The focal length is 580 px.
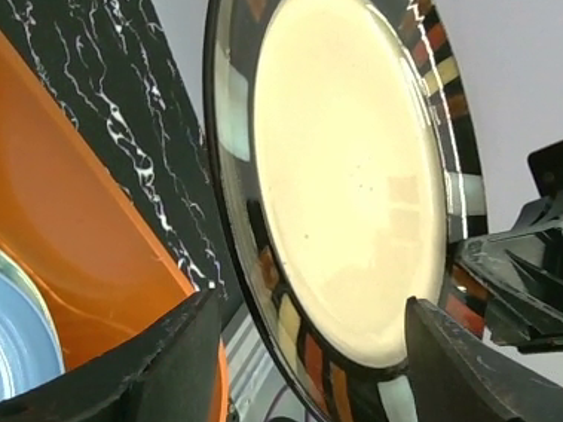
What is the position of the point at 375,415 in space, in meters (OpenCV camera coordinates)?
(0.033, 0.072, 0.198)

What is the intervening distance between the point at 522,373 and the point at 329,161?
0.475 ft

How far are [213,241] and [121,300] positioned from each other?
0.298 m

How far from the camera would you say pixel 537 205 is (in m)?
0.371

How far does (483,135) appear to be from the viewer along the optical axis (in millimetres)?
608

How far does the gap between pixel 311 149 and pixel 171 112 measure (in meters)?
0.454

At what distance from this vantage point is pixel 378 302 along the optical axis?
23.8cm

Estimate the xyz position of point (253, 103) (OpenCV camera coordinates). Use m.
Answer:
(-0.008, -0.032, 0.176)

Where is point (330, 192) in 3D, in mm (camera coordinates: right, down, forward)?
(19, -7, 223)

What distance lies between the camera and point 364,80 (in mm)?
256

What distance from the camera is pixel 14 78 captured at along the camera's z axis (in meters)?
0.283

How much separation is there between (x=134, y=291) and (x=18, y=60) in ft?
0.534

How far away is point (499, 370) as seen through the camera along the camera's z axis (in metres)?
0.090

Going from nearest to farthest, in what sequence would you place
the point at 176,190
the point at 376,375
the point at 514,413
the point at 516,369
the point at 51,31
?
the point at 514,413 → the point at 516,369 → the point at 376,375 → the point at 51,31 → the point at 176,190

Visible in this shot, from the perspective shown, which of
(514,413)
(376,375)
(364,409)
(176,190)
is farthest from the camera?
(176,190)

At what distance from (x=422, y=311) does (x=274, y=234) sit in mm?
66

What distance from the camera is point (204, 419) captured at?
126mm

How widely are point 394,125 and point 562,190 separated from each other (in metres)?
0.154

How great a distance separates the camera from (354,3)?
0.815ft

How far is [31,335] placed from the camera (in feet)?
1.280

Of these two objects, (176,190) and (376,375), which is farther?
(176,190)

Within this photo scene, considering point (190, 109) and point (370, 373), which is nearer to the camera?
point (370, 373)

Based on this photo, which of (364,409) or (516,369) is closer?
(516,369)
